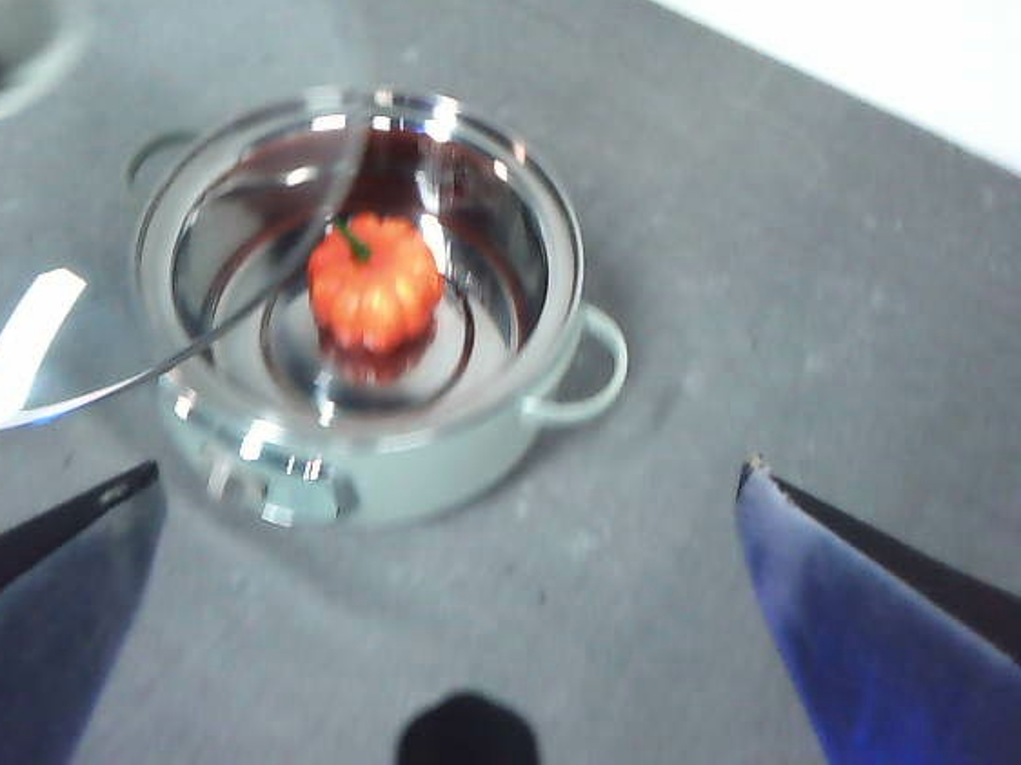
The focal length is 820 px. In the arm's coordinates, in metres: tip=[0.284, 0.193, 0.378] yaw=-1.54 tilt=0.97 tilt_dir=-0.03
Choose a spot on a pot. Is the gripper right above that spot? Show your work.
Pot: at (406, 475)
Spot straight below the gripper: (379, 757)
Gap right in the picture ≈ 0.002 m
Gap up in the picture ≈ 0.112 m
Picture right, in the arm's axes = (cos(yaw), sin(yaw)) = (cos(-1.54), sin(-1.54)) = (0.031, -1.000)
Picture up, in the arm's axes = (-sin(yaw), cos(yaw)) = (1.000, 0.031)
Move = gap right · picture right + gap up · picture up = 0.002 · (0.031, -1.000) + 0.112 · (1.000, 0.031) = (0.112, 0.001) m
New position = tip + move = (0.284, 0.193) + (0.112, 0.001) = (0.396, 0.194) m
Distance to move = √(0.112² + 0.001²) = 0.112 m
Lined up (within 0.02 m)? 0.112 ≥ 0.02, so no
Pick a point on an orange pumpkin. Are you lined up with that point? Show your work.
Orange pumpkin: at (376, 278)
Spot straight below the gripper: (379, 757)
Gap right in the picture ≈ -0.019 m
Gap up in the picture ≈ 0.221 m
Picture right, in the arm's axes = (cos(yaw), sin(yaw)) = (cos(-1.54), sin(-1.54)) = (0.031, -1.000)
Picture up, in the arm's axes = (-sin(yaw), cos(yaw)) = (1.000, 0.031)
Move = gap right · picture right + gap up · picture up = -0.019 · (0.031, -1.000) + 0.221 · (1.000, 0.031) = (0.220, 0.026) m
New position = tip + move = (0.284, 0.193) + (0.220, 0.026) = (0.504, 0.219) m
Distance to move = √(0.220² + 0.026²) = 0.222 m
Lined up (within 0.02 m)? 0.222 ≥ 0.02, so no
